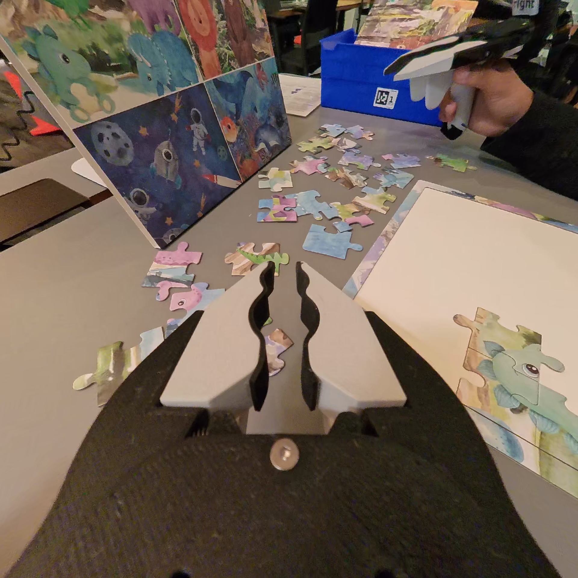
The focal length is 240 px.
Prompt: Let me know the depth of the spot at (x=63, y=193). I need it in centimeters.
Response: 31.4cm.

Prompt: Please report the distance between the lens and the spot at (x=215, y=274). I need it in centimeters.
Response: 23.5cm.

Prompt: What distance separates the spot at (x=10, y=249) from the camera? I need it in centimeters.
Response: 25.0cm.

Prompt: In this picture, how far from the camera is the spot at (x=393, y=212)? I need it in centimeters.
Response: 30.1cm.

